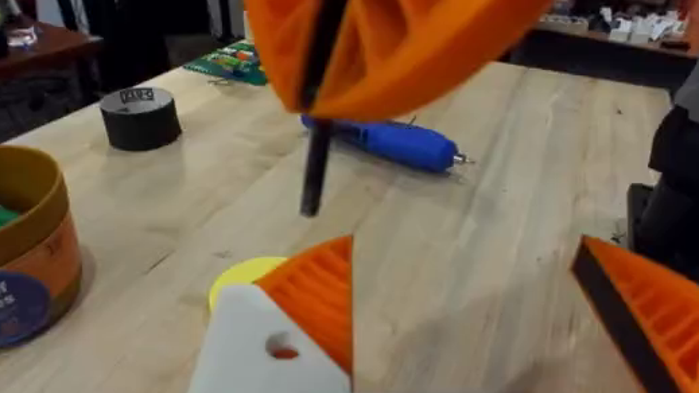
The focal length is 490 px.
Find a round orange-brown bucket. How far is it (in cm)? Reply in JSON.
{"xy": [3, 275], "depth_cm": 30.9}
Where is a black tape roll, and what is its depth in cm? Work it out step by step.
Position in the image: (140, 115)
Edge pixels: (105, 127), (175, 110)
Apparent size = √((175 − 105)² + (127 − 110)²) = 72 px
True size ≈ 8.3 cm
Depth = focal length × true size ÷ apparent size = 490 × 8.3 ÷ 72 = 56.5 cm
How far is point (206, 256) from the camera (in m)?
0.437
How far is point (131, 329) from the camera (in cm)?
36.7
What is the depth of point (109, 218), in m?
0.477
